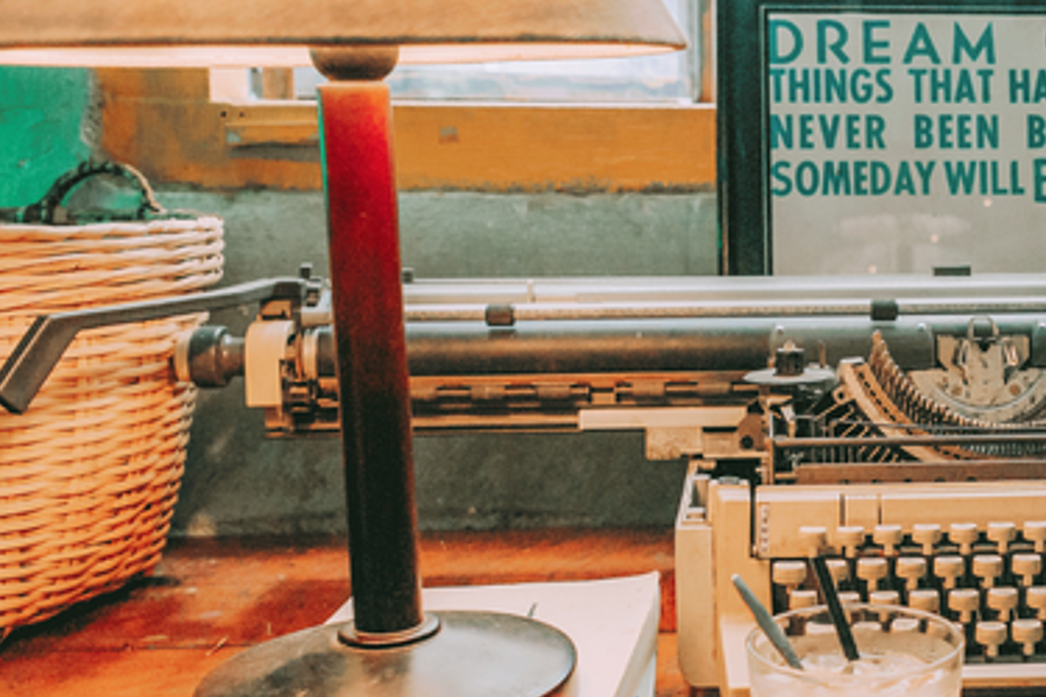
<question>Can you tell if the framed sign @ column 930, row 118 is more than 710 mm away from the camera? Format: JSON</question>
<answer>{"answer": true}</answer>
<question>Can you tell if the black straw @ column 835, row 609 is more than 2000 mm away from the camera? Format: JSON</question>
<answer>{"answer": false}</answer>
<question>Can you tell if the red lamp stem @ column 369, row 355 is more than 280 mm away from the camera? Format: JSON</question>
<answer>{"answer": true}</answer>
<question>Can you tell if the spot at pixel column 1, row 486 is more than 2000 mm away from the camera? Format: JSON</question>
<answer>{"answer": false}</answer>
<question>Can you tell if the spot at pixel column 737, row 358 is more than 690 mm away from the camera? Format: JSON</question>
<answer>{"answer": true}</answer>
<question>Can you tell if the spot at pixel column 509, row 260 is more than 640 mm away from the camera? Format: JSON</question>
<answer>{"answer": true}</answer>
